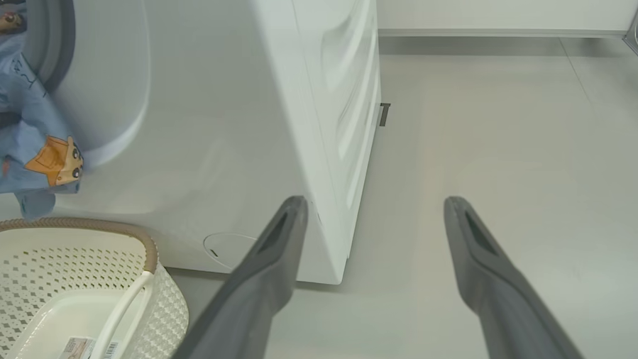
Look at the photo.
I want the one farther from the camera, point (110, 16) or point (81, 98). Point (81, 98).
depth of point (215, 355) 6.1 cm.
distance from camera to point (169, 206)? 38.4 cm.
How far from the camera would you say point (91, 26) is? 26.7 cm.
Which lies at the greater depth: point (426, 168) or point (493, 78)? Point (493, 78).
